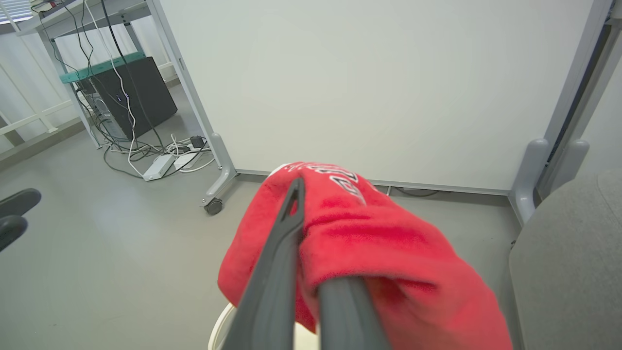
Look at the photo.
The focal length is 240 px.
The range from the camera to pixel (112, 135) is 164.9 cm.
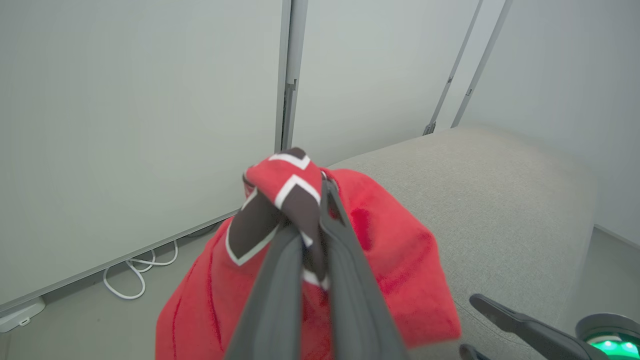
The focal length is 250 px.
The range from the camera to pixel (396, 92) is 110.4 cm.
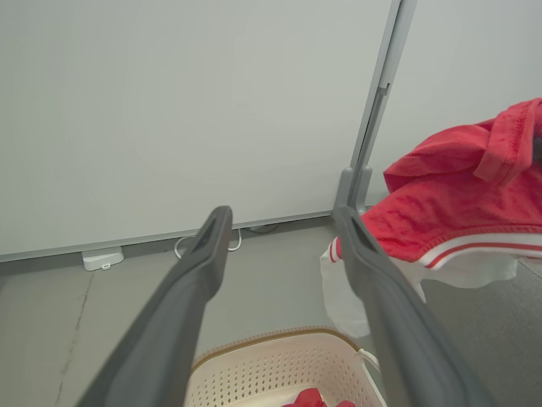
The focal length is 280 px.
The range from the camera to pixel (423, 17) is 66.9 cm.
